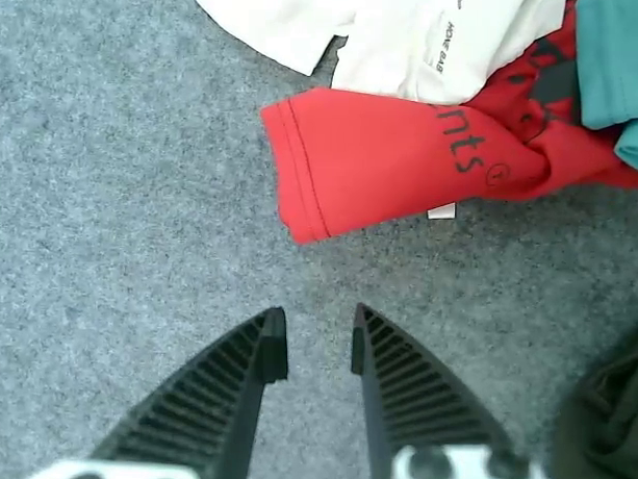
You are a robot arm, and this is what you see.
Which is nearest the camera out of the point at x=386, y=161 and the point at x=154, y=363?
the point at x=386, y=161

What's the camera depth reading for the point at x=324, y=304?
about 0.265 m

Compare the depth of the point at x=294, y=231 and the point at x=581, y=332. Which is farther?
the point at x=581, y=332

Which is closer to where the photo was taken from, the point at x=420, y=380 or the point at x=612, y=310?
the point at x=420, y=380

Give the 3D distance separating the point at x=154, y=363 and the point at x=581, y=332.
about 0.240 m

